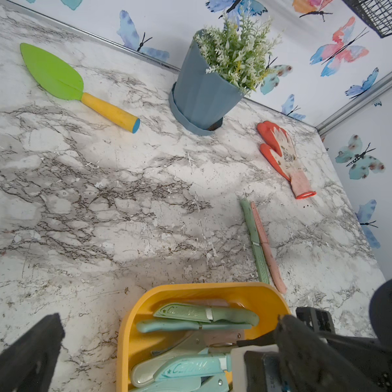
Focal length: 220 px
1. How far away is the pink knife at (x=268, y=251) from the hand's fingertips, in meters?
~0.38 m
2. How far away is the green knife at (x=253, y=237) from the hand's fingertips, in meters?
~0.37 m
